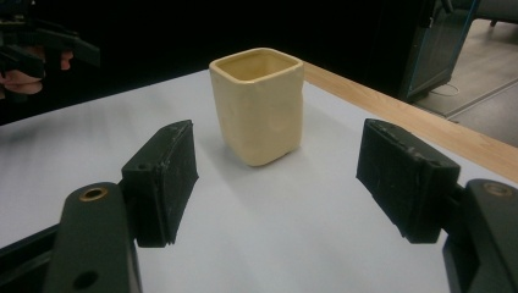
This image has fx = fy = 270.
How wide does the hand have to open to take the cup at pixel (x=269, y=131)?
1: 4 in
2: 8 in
1: 4 in
